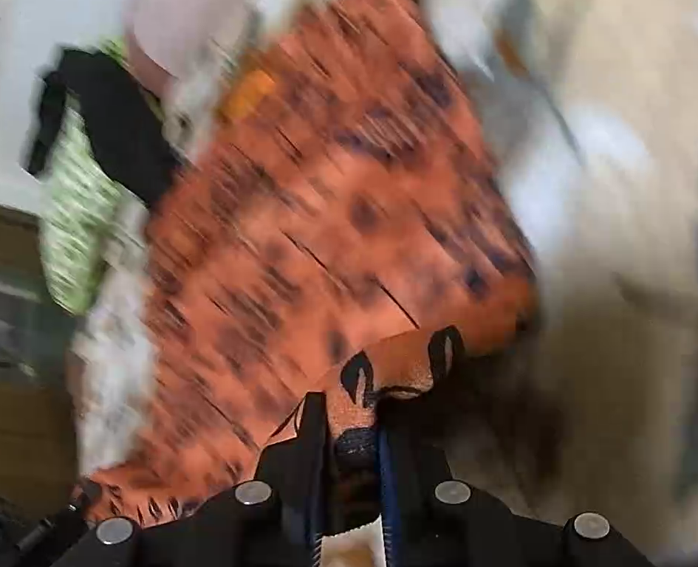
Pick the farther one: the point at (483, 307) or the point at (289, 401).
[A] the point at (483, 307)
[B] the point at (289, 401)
[B]
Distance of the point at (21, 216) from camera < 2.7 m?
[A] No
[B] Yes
[B]
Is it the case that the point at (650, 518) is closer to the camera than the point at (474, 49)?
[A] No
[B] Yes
[B]
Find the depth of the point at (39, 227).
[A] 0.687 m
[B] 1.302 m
[B]
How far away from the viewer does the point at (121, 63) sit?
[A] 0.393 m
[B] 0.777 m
[B]
